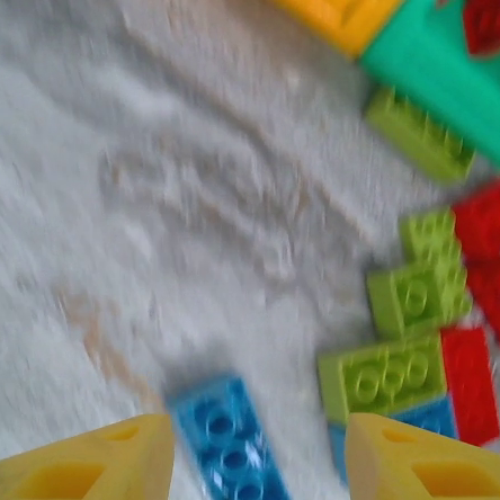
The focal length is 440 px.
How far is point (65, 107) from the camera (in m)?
0.183
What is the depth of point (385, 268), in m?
0.246
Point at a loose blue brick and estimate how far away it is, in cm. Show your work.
Pixel: (230, 456)
Edges: (200, 470), (267, 439)
Size in the image = sqrt((267 - 200)**2 + (470 - 439)**2) = 74 px
Real size ~ 3.0 cm
Distance = focal length * real size / size in the image = 440 * 3.0 / 74 = 17.8 cm
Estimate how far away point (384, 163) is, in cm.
25.0
